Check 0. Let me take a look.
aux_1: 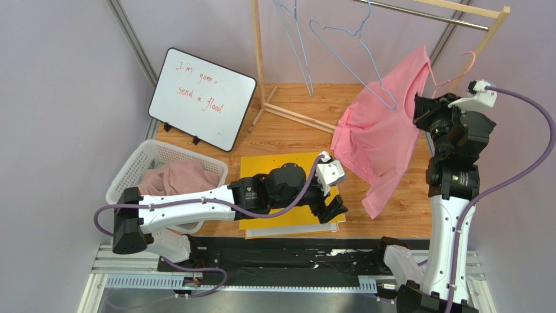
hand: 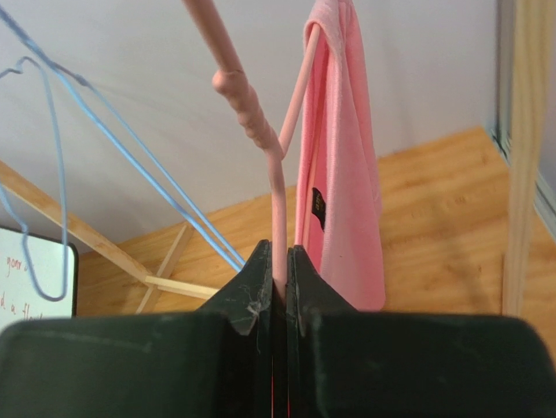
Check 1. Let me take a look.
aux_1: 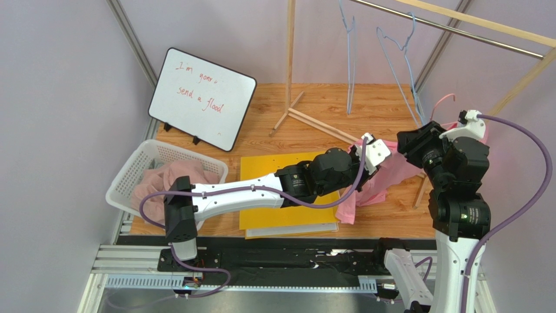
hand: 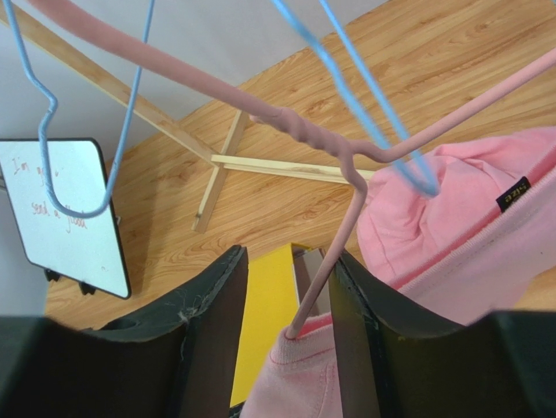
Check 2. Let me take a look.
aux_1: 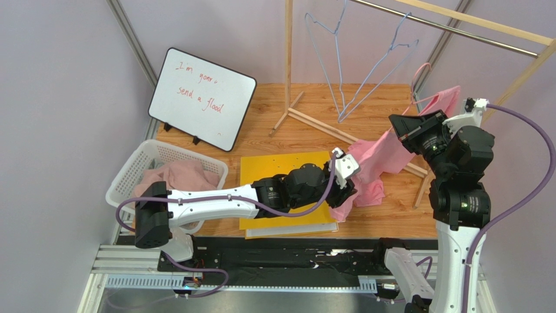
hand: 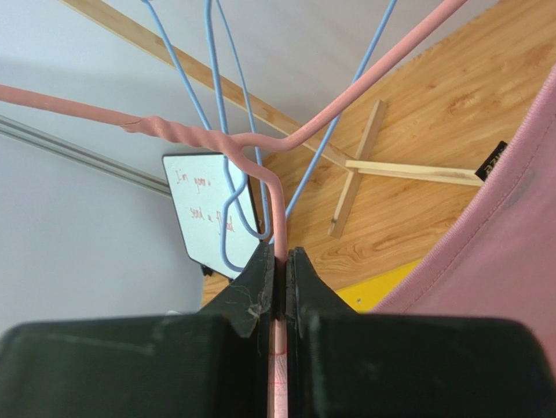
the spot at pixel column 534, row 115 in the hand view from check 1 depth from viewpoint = 461 mm.
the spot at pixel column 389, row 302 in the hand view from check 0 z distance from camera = 539 mm.
